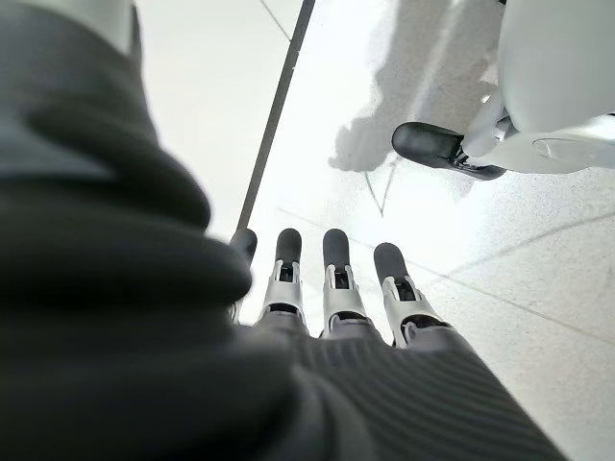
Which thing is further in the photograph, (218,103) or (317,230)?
(317,230)

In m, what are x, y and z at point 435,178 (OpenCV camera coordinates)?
(0.275, -0.098, 0.517)

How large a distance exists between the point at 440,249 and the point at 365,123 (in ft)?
0.901

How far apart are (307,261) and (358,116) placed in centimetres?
30.8

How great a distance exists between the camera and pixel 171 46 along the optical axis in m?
0.295

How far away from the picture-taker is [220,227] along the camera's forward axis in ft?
1.723

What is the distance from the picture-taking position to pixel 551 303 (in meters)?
0.465

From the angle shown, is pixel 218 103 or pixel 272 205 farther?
pixel 272 205

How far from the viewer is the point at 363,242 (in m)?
0.572

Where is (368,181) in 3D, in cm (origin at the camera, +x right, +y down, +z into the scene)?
(16.6, -10.1, 55.9)

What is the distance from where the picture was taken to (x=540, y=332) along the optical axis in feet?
1.556

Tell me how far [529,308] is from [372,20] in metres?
0.578

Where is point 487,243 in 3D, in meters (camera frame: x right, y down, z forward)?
(0.353, 0.019, 0.494)

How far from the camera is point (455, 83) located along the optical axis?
49.1 centimetres

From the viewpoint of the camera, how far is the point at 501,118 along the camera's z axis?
26.8 centimetres

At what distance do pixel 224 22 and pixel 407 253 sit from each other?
18.53 inches

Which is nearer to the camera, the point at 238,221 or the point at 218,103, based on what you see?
the point at 218,103

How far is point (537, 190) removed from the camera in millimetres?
460

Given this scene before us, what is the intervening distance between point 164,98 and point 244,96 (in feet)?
0.507

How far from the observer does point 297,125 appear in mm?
585

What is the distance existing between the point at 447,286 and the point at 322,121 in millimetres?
394
